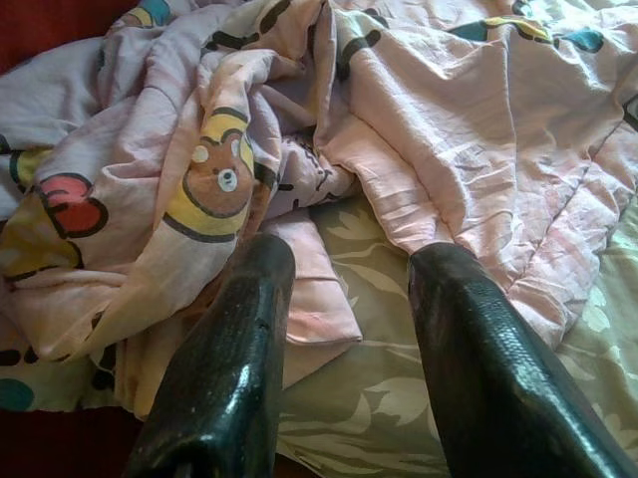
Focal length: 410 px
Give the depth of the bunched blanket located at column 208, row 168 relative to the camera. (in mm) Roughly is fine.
199 mm
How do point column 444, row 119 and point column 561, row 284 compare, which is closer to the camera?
point column 561, row 284
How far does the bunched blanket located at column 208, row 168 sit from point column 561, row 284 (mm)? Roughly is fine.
232 mm
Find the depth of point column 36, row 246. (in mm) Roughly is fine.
216 mm
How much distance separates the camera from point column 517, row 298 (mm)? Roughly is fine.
254 mm
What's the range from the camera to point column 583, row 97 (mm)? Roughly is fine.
330 mm
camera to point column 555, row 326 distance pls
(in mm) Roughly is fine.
243 mm
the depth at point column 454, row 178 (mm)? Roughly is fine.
286 mm
